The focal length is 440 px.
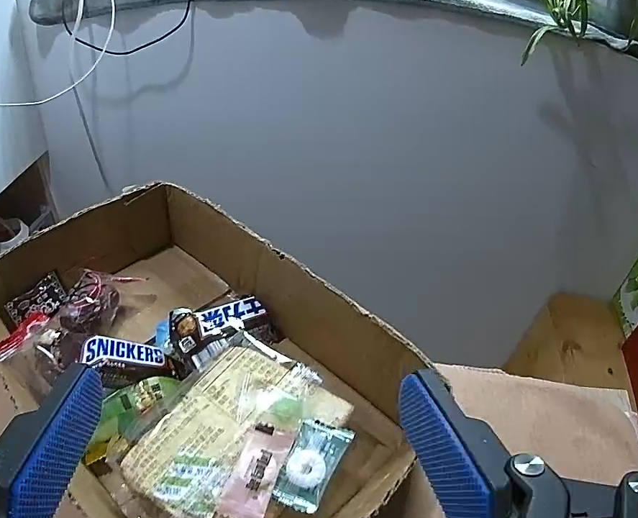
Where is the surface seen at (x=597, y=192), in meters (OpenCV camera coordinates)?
(0.449, -0.101, 0.601)

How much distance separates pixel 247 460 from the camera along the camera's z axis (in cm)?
19.0

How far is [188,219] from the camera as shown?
12.64 inches

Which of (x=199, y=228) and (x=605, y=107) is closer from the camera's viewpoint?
(x=199, y=228)

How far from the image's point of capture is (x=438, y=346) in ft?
2.856

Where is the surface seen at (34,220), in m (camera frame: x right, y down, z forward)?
(-0.564, -0.077, 0.751)

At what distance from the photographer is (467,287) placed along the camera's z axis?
0.762 metres

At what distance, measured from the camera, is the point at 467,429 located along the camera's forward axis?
9.0 cm

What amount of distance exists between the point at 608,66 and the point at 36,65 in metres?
0.888

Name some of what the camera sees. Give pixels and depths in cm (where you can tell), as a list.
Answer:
- green packet [141,401]: 22.1 cm
- clear wrapper [310,465]
- large cracker pack [209,451]: 19.3 cm
- pink sachet [256,469]: 18.7 cm
- wooden stool [569,339]: 66.6 cm
- dark candy bar [224,314]: 26.8 cm

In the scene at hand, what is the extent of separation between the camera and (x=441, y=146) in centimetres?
60.2

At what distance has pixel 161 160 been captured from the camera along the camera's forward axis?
686mm

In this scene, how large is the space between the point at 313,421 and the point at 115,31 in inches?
24.00

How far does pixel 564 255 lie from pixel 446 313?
24.8cm

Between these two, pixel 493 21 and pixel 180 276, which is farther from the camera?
pixel 493 21

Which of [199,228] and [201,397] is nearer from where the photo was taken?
[201,397]

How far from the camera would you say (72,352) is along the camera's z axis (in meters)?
0.211

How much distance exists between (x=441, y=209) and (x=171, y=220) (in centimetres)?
45.5
